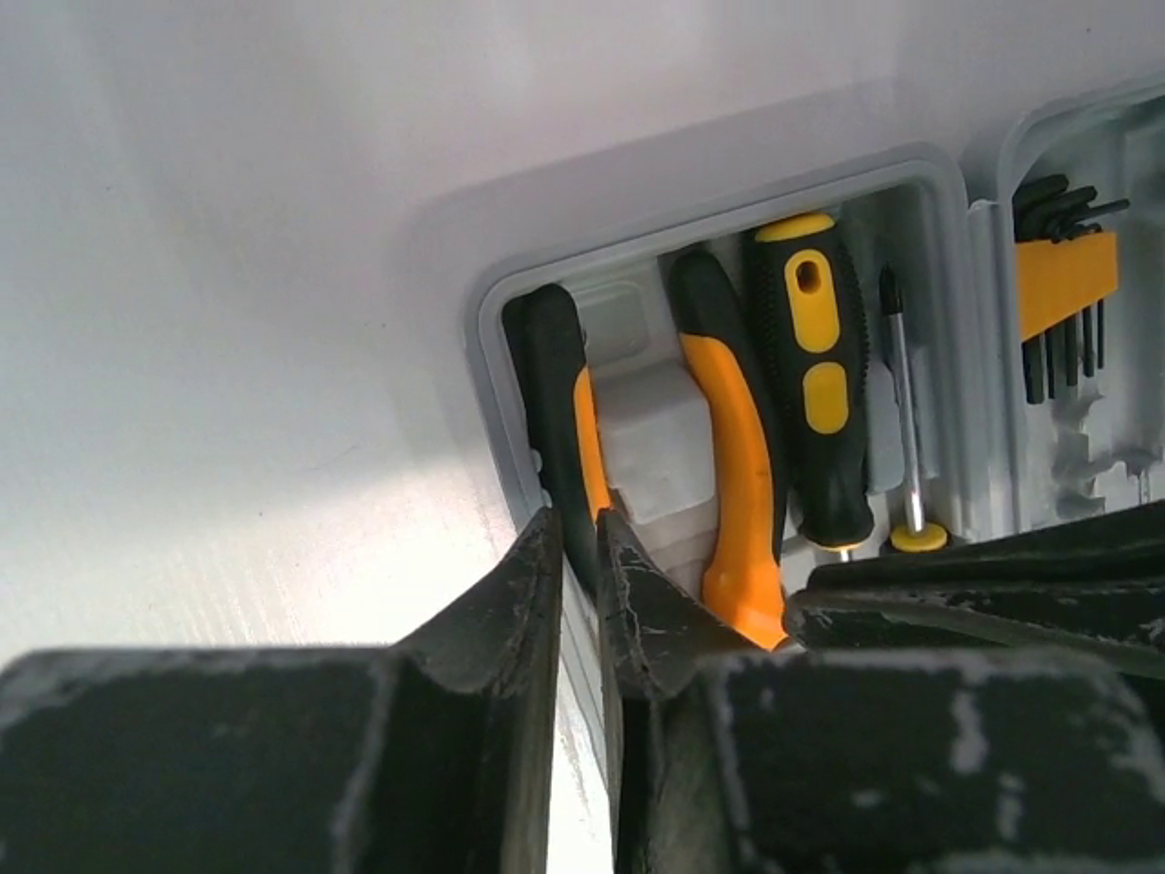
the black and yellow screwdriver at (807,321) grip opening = 2.1 cm
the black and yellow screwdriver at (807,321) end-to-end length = 8.4 cm
